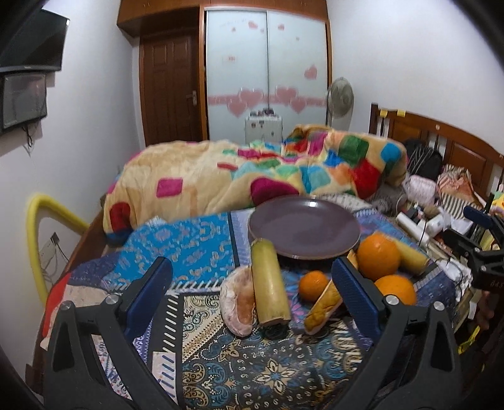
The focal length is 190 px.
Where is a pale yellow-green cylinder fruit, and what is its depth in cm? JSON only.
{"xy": [270, 285], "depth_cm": 19.2}
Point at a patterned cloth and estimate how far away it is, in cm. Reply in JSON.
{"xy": [202, 249], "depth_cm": 30.1}
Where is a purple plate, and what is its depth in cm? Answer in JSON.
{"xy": [304, 225], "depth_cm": 33.9}
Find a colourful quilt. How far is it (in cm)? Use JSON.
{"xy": [252, 170], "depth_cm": 60.8}
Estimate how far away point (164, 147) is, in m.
0.804
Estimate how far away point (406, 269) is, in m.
0.214
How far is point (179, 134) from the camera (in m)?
2.474
